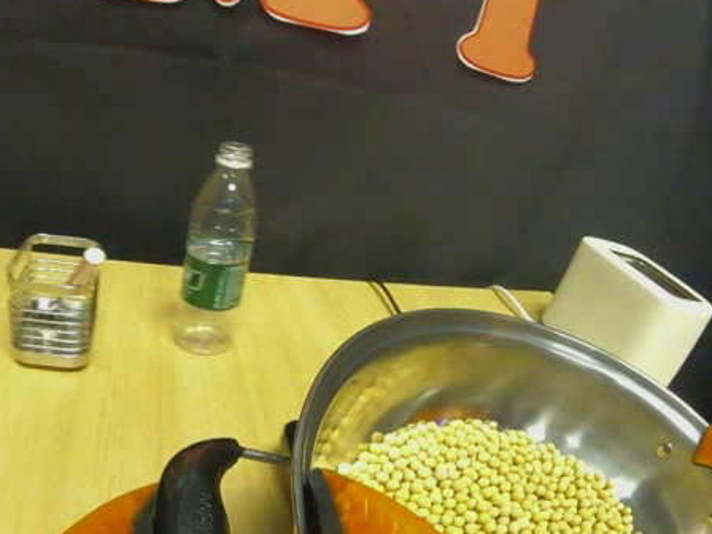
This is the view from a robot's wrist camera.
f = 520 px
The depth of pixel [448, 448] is 259 millimeters.
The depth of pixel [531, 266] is 932 millimeters.
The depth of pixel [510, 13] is 654 millimeters.
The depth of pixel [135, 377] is 415 millimeters.
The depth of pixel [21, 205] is 605 millimeters.
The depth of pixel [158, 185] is 649 millimeters.
